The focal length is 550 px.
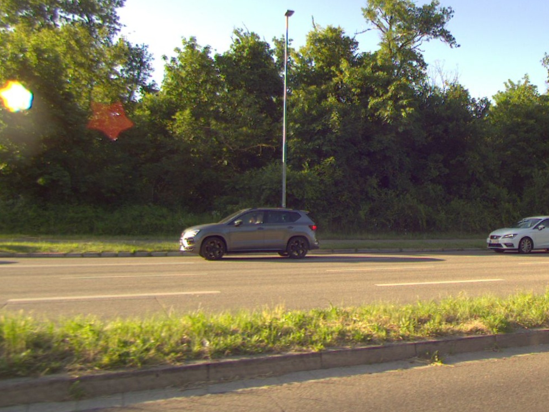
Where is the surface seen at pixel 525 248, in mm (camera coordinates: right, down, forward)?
(9623, 1594, 19765)

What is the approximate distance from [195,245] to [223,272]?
477 centimetres

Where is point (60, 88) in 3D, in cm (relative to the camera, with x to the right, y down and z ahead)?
(-991, -535, 2818)

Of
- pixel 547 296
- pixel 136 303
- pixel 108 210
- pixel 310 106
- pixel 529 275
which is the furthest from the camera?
pixel 310 106

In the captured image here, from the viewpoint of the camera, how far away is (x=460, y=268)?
1323 cm

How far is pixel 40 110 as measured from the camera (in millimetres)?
26880

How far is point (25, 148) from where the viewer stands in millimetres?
26518

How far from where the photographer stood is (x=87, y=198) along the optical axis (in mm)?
28884

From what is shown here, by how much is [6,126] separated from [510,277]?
22596 mm

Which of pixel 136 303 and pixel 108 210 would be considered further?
pixel 108 210

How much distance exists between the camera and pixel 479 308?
629 centimetres

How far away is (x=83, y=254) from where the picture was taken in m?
18.3

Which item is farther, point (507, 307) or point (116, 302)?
point (116, 302)

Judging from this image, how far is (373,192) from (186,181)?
1059cm

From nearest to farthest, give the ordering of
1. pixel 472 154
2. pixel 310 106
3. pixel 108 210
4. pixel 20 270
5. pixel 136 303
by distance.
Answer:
pixel 136 303
pixel 20 270
pixel 108 210
pixel 310 106
pixel 472 154

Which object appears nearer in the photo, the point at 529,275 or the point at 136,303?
the point at 136,303

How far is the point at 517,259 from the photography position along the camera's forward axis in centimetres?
1535

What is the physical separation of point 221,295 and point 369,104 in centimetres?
2385

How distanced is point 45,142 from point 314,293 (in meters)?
22.5

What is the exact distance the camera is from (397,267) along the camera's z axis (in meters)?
13.7

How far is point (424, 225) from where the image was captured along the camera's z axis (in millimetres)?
28878

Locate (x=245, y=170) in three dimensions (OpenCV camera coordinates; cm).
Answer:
(-143, -180, 3011)

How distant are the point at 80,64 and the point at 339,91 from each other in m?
15.3
